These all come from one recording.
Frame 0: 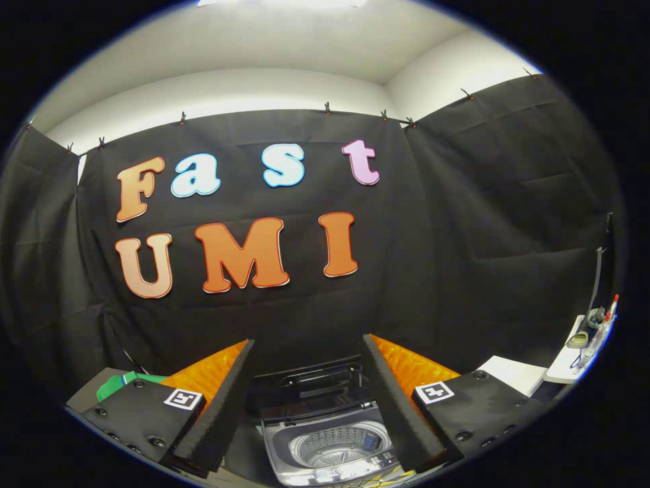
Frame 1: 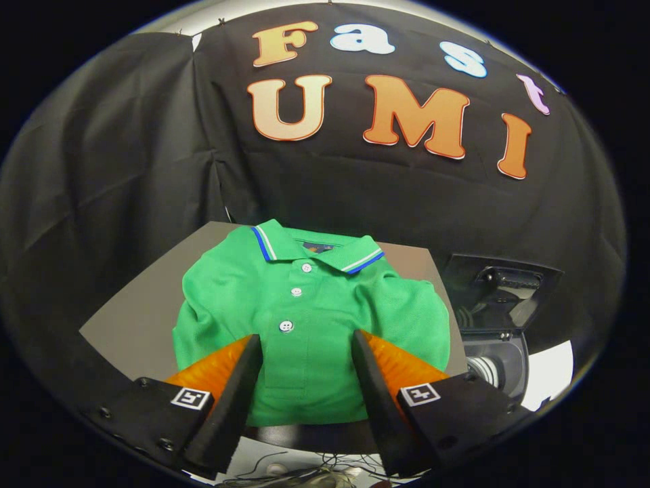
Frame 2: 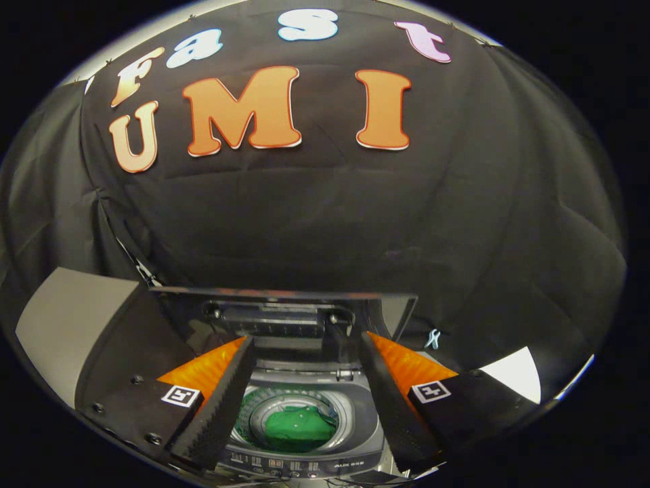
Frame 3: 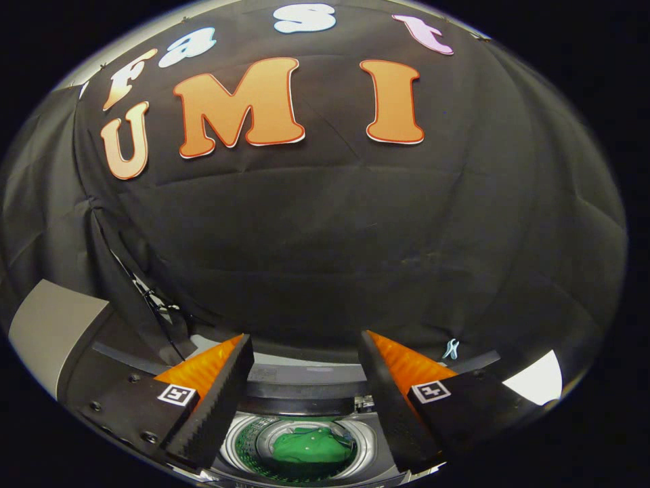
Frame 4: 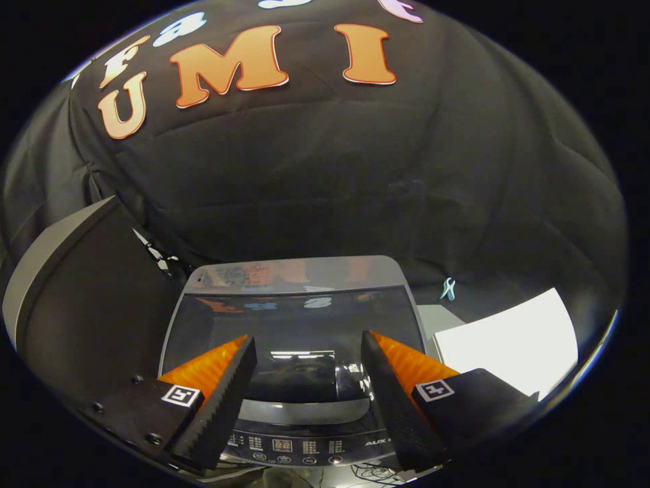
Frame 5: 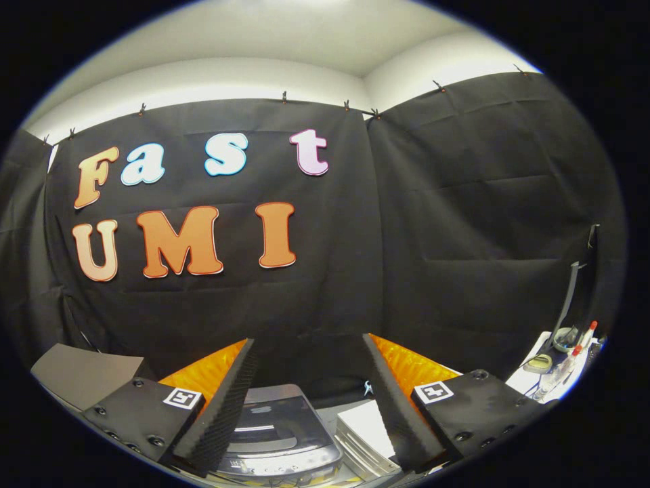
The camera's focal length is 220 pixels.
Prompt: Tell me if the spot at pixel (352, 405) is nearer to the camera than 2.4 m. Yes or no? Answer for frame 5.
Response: yes

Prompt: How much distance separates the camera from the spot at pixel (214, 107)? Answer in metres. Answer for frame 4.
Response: 0.513 m

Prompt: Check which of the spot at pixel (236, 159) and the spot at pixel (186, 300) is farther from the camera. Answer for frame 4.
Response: the spot at pixel (236, 159)

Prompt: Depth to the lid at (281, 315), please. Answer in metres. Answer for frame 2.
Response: 0.249 m

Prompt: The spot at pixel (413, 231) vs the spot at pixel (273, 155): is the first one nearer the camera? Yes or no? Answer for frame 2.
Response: no

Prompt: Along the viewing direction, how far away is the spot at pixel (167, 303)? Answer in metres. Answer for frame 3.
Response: 0.988 m

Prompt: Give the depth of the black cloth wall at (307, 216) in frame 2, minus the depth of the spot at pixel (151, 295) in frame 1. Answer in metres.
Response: 0.526 m

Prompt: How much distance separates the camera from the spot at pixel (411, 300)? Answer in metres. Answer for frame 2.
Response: 0.257 m

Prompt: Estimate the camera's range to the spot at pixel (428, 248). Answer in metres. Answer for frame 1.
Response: 0.889 m

